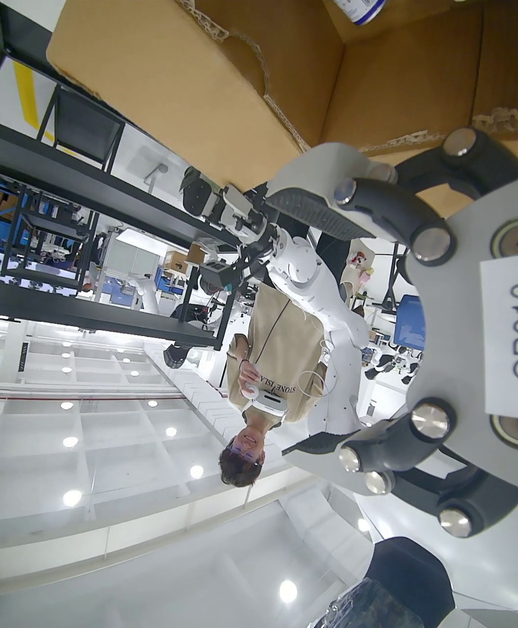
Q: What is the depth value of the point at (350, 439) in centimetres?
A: Approximately 8.1 centimetres
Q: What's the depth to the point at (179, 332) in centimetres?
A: Approximately 71.2 centimetres
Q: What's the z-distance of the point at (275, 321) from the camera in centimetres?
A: Approximately 95.3 centimetres
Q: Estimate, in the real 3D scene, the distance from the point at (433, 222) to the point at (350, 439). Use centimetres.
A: Approximately 7.0 centimetres
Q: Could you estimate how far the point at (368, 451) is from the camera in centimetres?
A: Approximately 7.3 centimetres
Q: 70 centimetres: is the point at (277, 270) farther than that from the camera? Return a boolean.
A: False
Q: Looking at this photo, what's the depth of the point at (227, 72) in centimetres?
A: Approximately 16.8 centimetres
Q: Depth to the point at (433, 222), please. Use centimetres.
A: Approximately 5.5 centimetres
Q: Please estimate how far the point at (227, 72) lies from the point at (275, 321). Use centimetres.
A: Approximately 81.5 centimetres
